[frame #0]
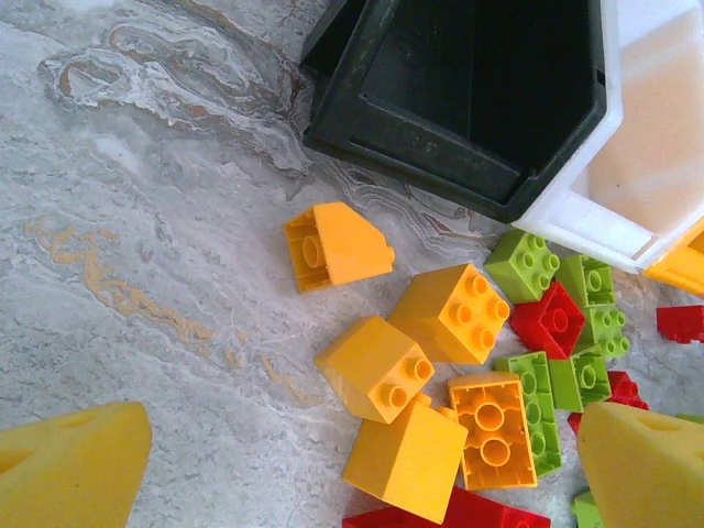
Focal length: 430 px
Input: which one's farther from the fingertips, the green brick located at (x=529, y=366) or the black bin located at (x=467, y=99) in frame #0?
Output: The black bin.
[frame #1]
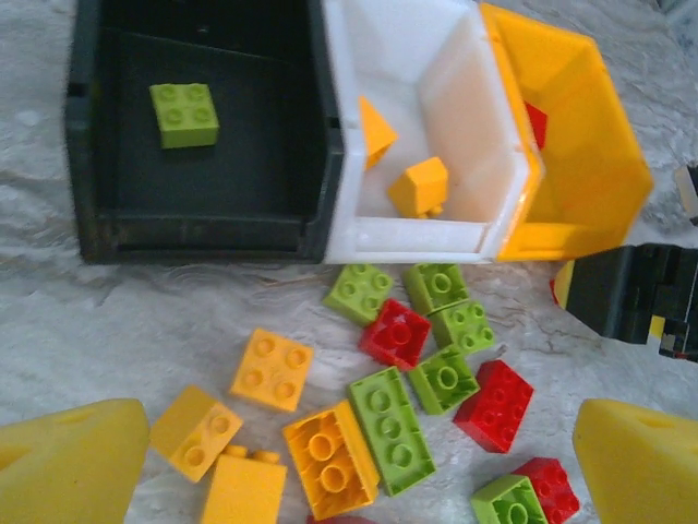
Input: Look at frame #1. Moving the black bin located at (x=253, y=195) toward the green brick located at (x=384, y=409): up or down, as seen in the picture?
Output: Down.
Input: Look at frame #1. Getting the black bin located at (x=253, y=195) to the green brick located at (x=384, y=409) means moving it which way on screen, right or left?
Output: Right.
